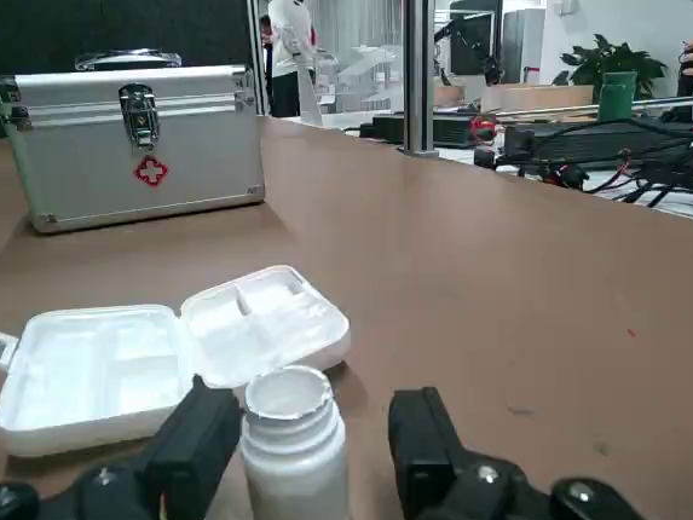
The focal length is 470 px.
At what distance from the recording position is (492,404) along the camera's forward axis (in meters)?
0.213

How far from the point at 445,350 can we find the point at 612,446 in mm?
91

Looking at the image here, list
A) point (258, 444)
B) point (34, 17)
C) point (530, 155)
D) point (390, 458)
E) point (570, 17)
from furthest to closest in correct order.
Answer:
point (570, 17) → point (34, 17) → point (530, 155) → point (390, 458) → point (258, 444)

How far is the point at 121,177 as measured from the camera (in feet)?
1.616

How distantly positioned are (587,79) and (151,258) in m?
3.836

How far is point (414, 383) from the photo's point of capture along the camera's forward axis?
23.0cm

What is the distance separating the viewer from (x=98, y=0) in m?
1.539

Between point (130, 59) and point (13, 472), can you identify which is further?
point (130, 59)

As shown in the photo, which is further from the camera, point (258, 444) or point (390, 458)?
point (390, 458)

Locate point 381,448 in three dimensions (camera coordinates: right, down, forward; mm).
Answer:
(14, 77, 192)

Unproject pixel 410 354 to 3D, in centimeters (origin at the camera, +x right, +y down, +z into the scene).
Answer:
(3.5, 5.1, 25.3)

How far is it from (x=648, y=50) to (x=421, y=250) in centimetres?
408.2

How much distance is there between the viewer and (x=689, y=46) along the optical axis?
1.032m

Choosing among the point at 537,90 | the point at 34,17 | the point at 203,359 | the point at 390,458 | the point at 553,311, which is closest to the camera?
the point at 390,458

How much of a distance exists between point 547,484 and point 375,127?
37.93 inches

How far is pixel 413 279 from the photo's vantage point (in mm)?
345

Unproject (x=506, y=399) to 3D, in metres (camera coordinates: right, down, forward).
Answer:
(0.073, 0.064, 0.215)

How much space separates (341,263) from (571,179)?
0.370 meters

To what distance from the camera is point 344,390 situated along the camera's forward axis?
0.228m

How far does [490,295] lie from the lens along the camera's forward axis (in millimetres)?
315

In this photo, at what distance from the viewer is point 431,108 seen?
809mm

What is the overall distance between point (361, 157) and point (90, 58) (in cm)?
46.1

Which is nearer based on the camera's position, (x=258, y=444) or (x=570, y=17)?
(x=258, y=444)
